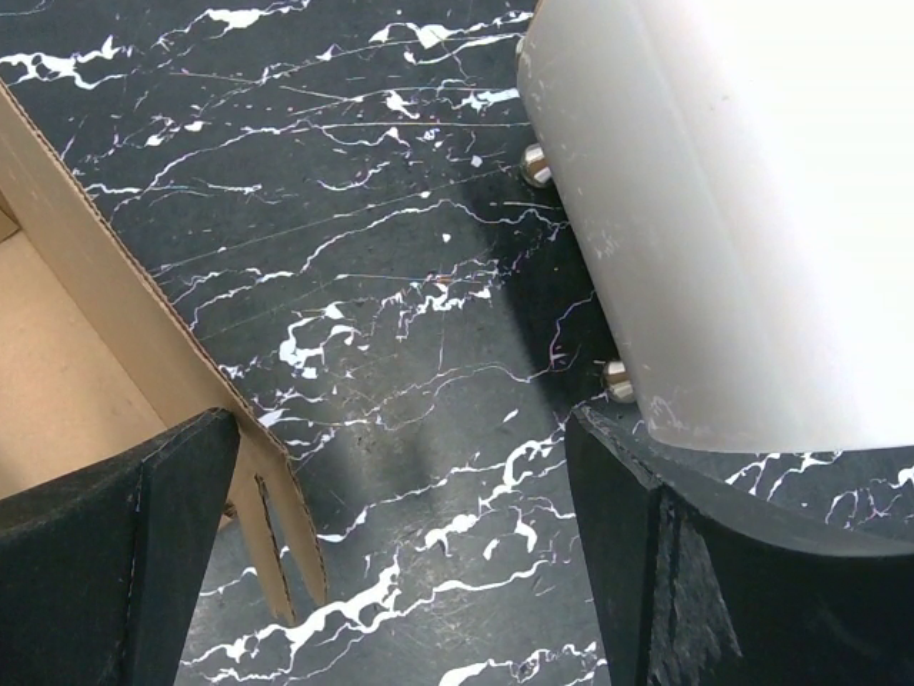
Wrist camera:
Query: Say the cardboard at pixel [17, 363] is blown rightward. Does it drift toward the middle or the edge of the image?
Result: the middle
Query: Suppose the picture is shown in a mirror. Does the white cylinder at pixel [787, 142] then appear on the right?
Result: no
